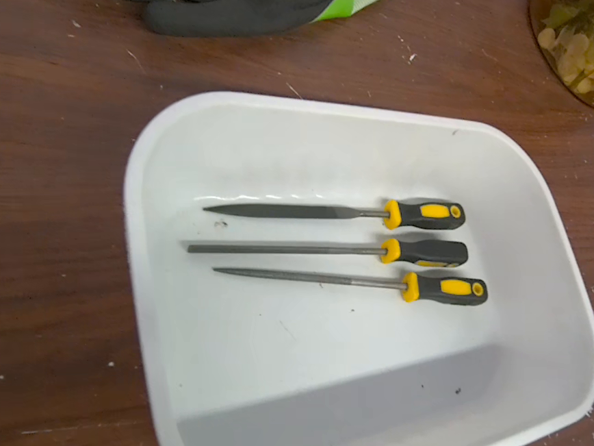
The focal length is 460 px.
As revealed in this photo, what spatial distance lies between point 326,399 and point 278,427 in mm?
29

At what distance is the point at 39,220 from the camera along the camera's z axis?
214mm

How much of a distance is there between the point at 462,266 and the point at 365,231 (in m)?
0.076

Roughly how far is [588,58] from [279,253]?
1.271 feet

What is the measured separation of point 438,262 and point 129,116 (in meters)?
0.193

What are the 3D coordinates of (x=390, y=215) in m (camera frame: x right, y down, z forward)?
(0.059, -0.003, 0.287)

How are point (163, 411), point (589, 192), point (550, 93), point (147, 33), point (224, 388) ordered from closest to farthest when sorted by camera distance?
1. point (163, 411)
2. point (224, 388)
3. point (147, 33)
4. point (589, 192)
5. point (550, 93)

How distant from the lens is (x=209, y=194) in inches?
9.64

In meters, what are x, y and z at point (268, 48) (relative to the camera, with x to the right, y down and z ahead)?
(-0.017, -0.103, 0.310)

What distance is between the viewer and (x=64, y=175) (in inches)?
8.92

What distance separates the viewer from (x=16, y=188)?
0.707 feet

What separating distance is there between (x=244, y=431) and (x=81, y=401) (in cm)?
7.1

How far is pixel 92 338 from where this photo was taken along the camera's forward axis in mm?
204

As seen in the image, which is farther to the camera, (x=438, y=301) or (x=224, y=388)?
(x=438, y=301)

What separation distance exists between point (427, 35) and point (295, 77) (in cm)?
15.1

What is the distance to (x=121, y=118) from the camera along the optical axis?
0.249m

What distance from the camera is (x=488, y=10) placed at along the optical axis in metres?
0.453

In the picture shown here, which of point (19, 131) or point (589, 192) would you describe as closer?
point (19, 131)

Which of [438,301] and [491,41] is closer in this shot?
[438,301]

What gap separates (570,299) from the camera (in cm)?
26.1

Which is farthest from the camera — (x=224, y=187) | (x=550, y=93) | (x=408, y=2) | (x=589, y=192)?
(x=550, y=93)

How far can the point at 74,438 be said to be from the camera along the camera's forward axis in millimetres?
188

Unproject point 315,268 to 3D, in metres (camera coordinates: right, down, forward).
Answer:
(0.011, 0.026, 0.261)
